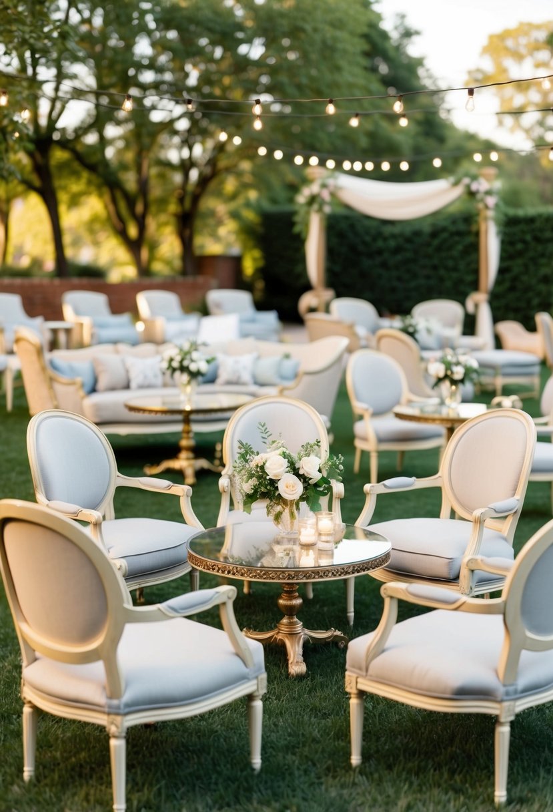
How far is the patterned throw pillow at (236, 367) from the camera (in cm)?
888.3
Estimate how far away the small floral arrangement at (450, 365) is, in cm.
696.5
